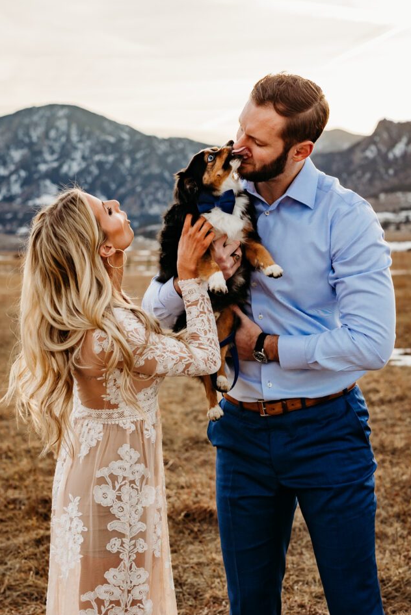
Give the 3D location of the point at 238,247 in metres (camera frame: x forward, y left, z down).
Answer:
(2.98, -0.18, -0.33)

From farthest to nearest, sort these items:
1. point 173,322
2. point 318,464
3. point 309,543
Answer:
point 309,543
point 173,322
point 318,464

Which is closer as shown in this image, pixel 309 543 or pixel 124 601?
pixel 124 601

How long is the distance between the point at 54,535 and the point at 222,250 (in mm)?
1648

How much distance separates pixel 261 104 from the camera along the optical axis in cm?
242

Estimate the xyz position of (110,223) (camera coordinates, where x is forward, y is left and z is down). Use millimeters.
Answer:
(2534, 439, -390)

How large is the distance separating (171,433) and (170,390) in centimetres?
223

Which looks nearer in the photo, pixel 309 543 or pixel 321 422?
pixel 321 422

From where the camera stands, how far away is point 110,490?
2434 mm

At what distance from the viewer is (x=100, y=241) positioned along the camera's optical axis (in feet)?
8.17

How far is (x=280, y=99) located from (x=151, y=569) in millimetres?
2213

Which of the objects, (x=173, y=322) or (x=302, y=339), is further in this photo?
(x=173, y=322)

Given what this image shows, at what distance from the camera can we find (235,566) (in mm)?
2505

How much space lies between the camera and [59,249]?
2393 millimetres

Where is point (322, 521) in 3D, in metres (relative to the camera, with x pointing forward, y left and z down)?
(2.34, -0.50, 0.91)

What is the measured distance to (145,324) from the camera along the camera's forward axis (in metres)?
2.50

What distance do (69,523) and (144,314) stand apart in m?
0.99

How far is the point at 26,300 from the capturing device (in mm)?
2521

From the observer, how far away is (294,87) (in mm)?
2389

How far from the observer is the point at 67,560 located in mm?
2435

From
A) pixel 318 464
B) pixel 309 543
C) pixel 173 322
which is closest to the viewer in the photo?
pixel 318 464

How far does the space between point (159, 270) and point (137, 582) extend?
1.66 m

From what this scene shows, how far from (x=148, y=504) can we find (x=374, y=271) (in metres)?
1.46
